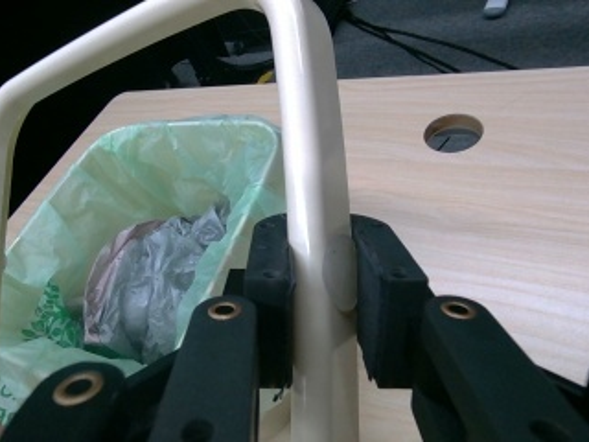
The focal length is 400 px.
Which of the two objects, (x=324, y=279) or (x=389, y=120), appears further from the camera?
(x=389, y=120)

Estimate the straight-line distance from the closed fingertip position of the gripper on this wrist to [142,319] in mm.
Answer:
169

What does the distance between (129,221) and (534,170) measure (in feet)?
1.01

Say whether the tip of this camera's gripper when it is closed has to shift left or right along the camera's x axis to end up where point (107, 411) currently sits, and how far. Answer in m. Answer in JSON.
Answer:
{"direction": "left", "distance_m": 0.032}

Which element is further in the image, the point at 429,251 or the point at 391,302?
the point at 429,251

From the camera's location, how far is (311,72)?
0.09m

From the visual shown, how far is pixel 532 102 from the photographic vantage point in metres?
0.35

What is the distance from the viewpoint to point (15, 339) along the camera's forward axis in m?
0.23

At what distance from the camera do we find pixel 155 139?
0.26 metres

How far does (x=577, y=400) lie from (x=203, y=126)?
221mm

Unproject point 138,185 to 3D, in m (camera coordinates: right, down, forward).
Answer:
(-0.113, -0.026, 0.286)

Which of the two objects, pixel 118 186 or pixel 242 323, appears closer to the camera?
pixel 242 323

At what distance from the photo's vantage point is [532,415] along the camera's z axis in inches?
1.92

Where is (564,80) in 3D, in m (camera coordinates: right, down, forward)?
(0.238, -0.124, 0.356)

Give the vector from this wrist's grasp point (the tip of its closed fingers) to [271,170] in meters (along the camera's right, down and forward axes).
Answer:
(-0.017, -0.031, 0.083)

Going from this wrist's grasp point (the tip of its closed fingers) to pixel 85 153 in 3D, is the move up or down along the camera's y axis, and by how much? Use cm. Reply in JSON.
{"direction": "up", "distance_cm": 5.3}

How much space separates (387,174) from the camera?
0.36 meters

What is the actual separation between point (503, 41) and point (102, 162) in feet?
4.90

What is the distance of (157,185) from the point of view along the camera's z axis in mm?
290

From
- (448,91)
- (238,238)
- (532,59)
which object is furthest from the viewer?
(532,59)

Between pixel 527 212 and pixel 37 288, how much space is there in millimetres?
334

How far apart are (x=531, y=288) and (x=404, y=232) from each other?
9.5 centimetres

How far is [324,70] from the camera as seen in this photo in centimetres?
9.7

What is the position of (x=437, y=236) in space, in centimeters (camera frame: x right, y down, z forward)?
(10.9, 1.2, 30.8)

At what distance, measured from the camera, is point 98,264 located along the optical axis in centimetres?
25.0

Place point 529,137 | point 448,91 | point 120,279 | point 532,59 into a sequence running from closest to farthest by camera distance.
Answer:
point 120,279
point 529,137
point 448,91
point 532,59

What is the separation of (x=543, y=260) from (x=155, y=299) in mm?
252
